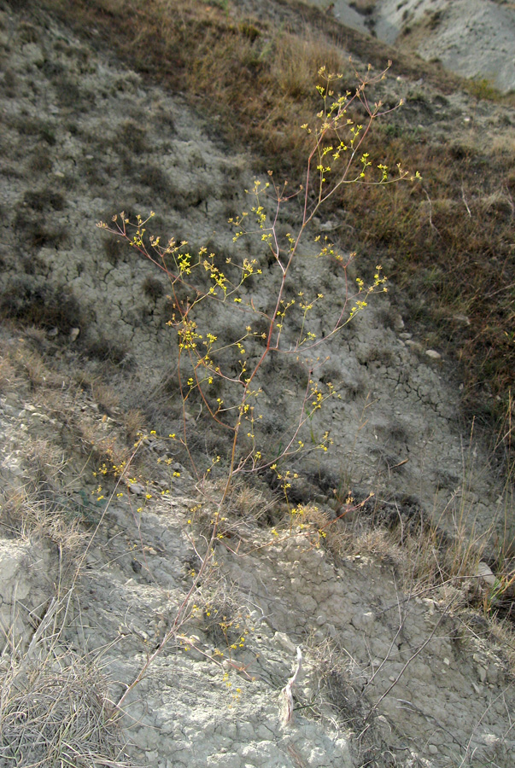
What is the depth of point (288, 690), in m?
2.27
